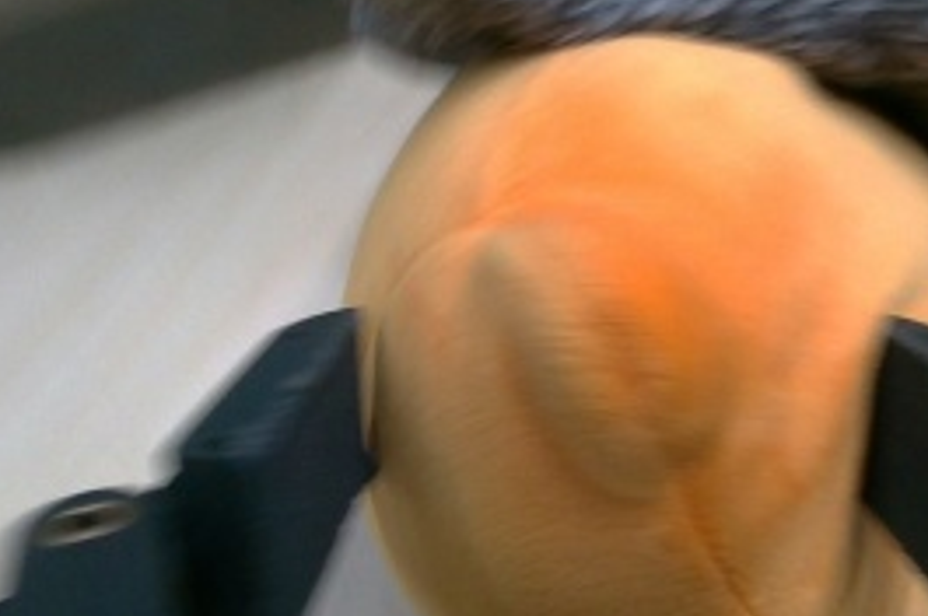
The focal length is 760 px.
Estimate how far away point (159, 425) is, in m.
0.210
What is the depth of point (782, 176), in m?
0.089
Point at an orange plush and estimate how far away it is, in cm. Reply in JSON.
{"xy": [660, 229], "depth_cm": 8.5}
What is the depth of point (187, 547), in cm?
6.7
